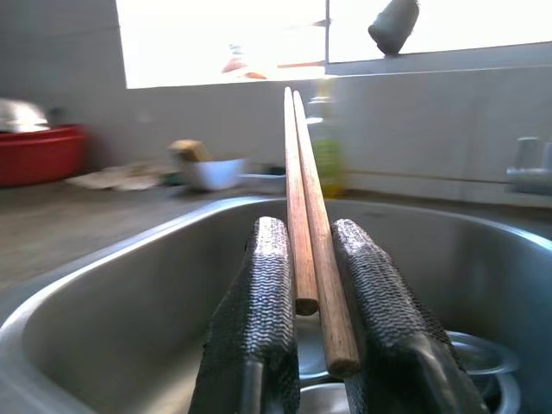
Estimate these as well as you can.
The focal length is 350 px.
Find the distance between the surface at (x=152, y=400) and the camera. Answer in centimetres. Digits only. 38.8
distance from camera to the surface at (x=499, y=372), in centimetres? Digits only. 36.2
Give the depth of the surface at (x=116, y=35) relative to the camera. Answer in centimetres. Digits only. 80.0
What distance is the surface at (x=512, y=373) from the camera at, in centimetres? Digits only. 37.5
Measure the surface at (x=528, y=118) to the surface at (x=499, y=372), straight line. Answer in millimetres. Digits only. 317
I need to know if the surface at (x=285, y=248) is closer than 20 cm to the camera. yep
